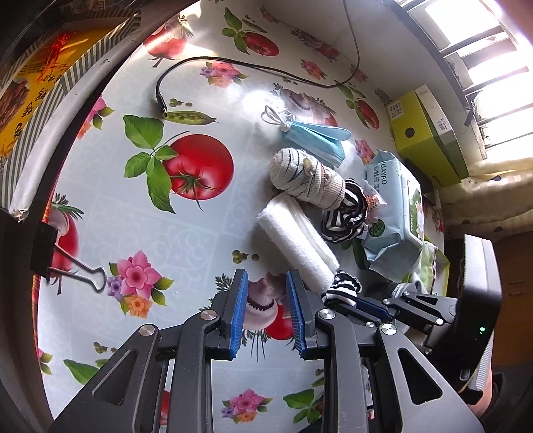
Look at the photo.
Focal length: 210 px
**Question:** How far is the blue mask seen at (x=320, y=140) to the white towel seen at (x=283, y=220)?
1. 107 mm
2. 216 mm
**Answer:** 1

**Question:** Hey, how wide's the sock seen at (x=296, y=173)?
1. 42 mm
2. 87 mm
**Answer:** 1

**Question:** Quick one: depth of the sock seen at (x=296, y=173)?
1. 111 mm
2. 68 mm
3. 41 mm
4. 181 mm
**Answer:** 4

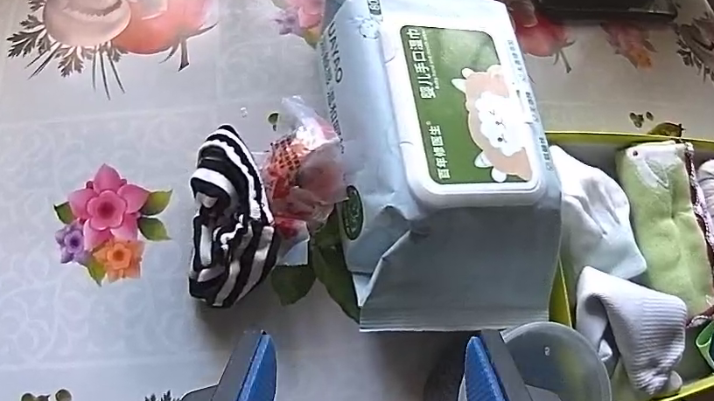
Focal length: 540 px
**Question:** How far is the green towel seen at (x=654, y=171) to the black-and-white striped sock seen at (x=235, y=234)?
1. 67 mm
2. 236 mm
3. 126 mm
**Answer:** 2

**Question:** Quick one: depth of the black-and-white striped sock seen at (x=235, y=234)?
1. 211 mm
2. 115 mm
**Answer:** 1

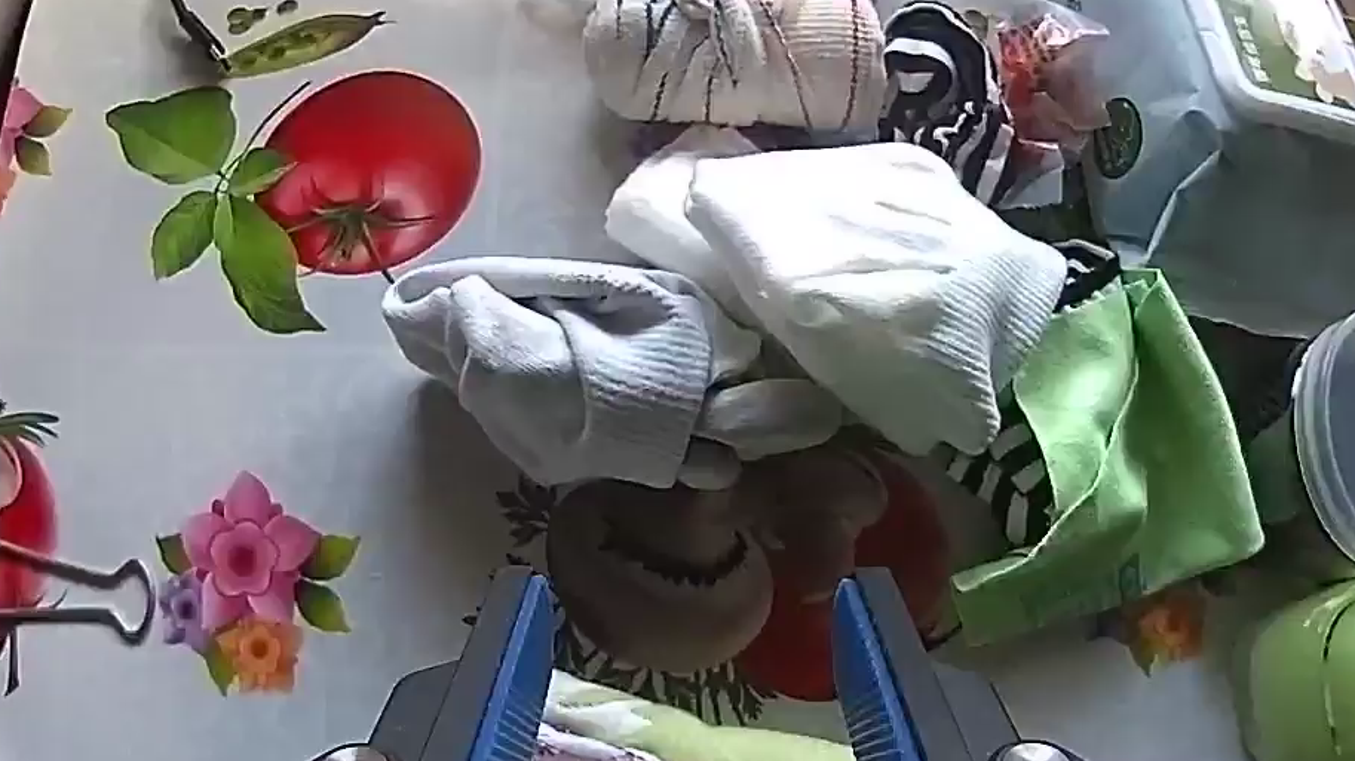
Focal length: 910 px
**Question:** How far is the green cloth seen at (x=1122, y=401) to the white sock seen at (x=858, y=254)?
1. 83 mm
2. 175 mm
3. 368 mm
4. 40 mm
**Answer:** 1

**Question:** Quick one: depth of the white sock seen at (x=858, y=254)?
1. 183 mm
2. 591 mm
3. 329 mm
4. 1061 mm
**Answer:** 1

